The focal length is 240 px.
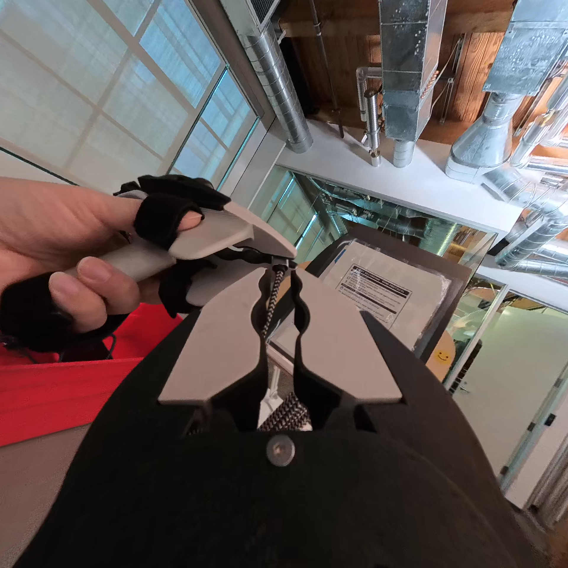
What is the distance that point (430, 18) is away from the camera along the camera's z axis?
143.5cm

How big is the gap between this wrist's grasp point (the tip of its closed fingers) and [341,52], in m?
3.628

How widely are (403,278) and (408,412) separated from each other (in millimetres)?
459

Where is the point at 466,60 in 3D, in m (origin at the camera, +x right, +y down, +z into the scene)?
(1.619, -1.981, 2.112)

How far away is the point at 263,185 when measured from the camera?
3700mm

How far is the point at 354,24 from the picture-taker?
6.629 ft

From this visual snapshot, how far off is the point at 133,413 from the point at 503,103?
104.73 inches

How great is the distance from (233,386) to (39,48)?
299.7 centimetres

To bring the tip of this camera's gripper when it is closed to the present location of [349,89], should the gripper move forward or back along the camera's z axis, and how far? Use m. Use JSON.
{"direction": "forward", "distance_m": 2.898}

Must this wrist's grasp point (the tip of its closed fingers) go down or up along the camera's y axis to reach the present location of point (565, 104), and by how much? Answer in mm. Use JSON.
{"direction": "up", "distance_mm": 1118}

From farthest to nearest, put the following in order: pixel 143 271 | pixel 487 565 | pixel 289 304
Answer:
pixel 289 304
pixel 143 271
pixel 487 565

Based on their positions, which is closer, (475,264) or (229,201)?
(229,201)

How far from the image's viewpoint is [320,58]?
9.237 ft

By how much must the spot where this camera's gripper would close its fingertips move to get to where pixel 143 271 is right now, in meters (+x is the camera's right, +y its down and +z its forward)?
(-0.088, -0.001, 0.006)

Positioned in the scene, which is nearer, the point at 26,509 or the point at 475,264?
the point at 26,509

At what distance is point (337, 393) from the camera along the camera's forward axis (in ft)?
0.214

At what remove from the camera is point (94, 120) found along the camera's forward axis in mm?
2139

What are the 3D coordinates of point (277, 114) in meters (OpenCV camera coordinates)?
(-0.073, -2.042, 2.864)

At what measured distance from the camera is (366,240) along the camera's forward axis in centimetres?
61.0

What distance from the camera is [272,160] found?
342.0 centimetres

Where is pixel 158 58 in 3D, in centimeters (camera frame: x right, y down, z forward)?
(-120.7, -216.0, 228.5)

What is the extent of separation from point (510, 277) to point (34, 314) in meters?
4.404

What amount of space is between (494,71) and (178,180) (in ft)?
7.826

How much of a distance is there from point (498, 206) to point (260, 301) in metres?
3.143

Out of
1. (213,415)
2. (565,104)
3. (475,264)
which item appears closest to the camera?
(213,415)

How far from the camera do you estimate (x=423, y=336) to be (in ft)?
1.356

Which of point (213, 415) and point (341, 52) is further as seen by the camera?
point (341, 52)
